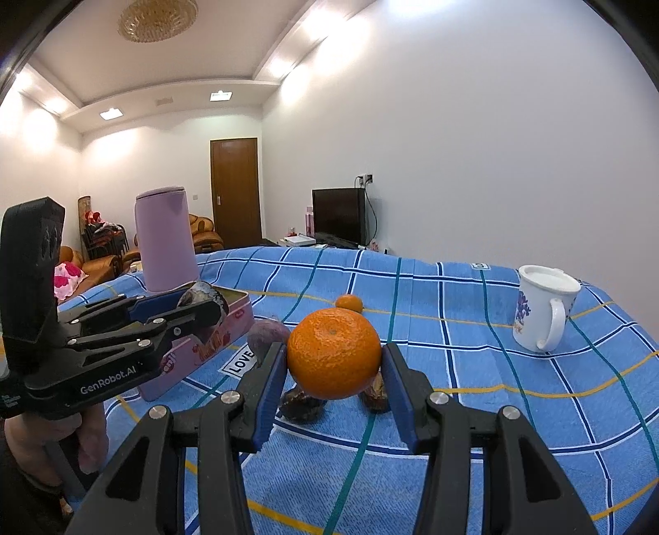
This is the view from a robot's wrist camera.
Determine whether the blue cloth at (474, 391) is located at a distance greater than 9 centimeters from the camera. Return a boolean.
true
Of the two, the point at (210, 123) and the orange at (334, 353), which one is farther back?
the point at (210, 123)
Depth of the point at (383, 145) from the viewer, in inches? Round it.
64 inches
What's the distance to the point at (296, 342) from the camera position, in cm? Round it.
11 centimeters
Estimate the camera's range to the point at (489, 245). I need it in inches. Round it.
45 inches
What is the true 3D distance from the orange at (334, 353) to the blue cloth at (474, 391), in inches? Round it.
7 inches
